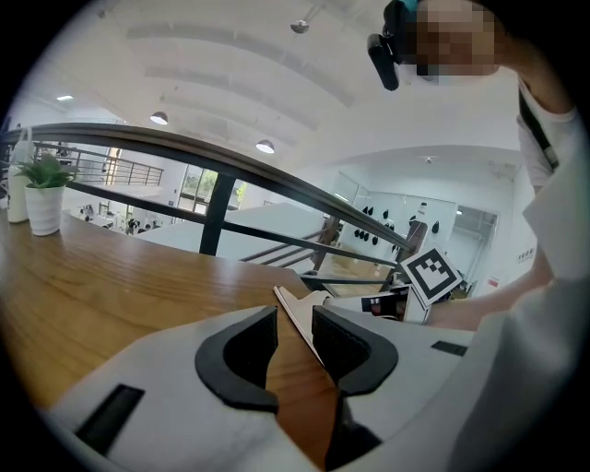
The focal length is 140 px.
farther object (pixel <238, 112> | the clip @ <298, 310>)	pixel <238, 112>
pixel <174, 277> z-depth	0.21 m
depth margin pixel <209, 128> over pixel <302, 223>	2.01 m
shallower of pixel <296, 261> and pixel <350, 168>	pixel <296, 261>
